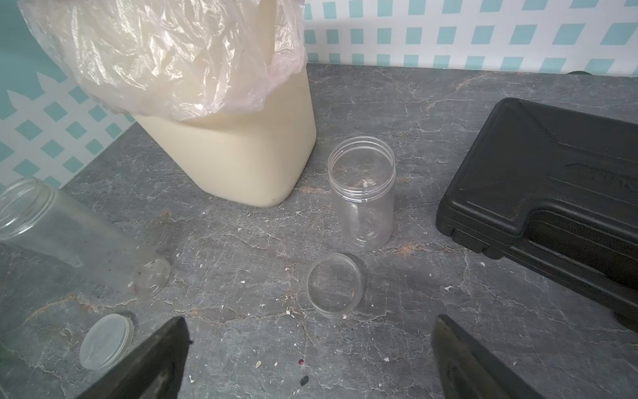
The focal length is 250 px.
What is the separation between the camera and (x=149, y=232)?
393 millimetres

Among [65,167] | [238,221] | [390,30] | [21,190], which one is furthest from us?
[65,167]

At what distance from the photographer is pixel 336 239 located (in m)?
0.33

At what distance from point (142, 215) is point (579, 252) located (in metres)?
0.57

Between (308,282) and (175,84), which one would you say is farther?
(308,282)

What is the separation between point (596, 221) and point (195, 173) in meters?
0.44

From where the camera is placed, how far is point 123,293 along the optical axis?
338mm

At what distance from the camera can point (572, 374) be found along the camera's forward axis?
0.22 metres

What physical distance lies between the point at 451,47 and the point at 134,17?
53.9 centimetres

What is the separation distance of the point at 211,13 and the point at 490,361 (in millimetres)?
207

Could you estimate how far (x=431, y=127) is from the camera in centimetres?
40.6

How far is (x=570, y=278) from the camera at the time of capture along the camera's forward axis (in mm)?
222

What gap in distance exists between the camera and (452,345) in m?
0.08

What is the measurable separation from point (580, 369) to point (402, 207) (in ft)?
0.66

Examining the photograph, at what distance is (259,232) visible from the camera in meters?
0.35

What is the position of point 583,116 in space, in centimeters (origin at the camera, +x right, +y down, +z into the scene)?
(29.2, -8.6, 28.1)

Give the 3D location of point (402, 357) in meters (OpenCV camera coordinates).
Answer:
(0.081, 0.141, 0.244)

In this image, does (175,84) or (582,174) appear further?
(582,174)

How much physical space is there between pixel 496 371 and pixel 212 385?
0.932 feet

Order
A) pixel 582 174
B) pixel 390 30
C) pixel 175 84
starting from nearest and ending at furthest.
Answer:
pixel 175 84 < pixel 582 174 < pixel 390 30

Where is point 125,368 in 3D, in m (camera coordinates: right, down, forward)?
(-0.050, 0.041, 0.063)

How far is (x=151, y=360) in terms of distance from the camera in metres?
0.07
